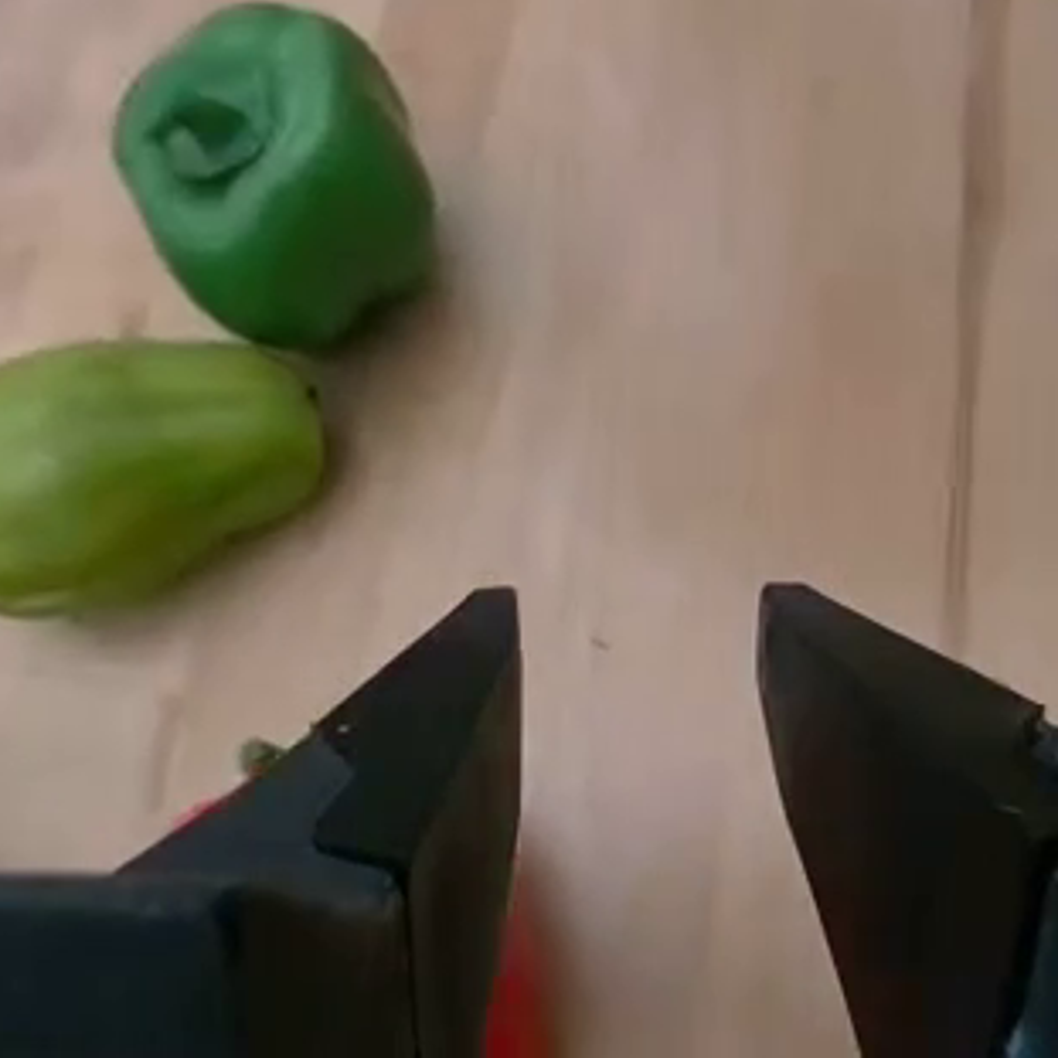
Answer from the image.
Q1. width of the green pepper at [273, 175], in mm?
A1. 70 mm.

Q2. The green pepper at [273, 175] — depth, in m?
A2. 0.255 m.

